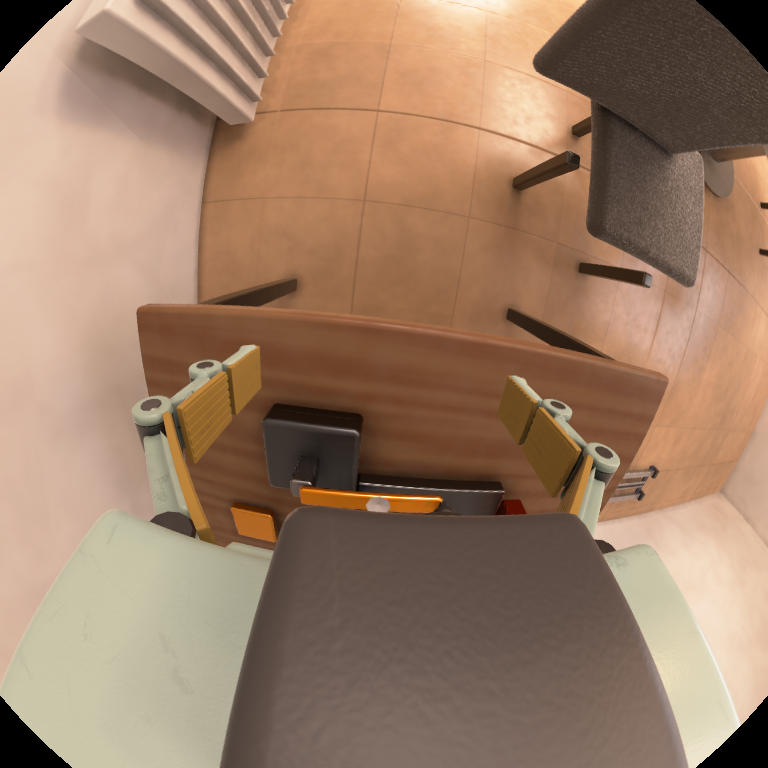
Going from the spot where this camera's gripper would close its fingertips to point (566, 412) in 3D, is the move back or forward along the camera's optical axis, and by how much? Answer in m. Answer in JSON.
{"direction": "back", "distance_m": 0.052}

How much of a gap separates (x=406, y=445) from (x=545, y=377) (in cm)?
23.8

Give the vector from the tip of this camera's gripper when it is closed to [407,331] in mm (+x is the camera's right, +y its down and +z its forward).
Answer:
(31, -65, 174)

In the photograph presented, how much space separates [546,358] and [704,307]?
1.95 meters

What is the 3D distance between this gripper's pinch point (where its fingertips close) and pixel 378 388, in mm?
206

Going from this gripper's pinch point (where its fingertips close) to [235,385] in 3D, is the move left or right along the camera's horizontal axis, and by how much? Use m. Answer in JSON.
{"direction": "left", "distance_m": 0.088}

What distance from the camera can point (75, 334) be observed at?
476 mm

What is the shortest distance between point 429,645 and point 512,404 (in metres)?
0.20

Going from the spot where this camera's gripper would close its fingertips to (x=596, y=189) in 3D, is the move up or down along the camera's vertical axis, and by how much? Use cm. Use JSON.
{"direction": "up", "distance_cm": 51.0}

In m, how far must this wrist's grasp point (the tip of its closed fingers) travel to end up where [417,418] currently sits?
0.24

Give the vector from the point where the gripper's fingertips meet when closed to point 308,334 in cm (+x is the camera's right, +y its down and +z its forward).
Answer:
(-9.9, -6.3, 17.4)

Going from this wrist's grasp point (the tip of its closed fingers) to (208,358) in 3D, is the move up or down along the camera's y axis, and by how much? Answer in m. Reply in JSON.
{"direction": "up", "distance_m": 0.036}

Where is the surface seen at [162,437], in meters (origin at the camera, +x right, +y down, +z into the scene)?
(-0.084, 0.020, 0.090)

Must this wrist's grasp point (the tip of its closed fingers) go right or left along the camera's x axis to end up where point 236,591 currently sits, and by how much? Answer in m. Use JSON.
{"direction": "left", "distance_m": 0.020}

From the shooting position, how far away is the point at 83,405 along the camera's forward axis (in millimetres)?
529

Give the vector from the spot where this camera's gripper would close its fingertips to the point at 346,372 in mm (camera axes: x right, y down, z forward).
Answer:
(-50, -13, 196)

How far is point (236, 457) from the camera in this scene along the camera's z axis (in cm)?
46.6

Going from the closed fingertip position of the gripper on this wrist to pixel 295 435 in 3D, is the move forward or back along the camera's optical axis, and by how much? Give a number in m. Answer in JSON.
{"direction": "forward", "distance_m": 0.179}

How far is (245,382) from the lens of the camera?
177 mm

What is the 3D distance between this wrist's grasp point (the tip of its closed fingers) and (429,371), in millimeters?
206
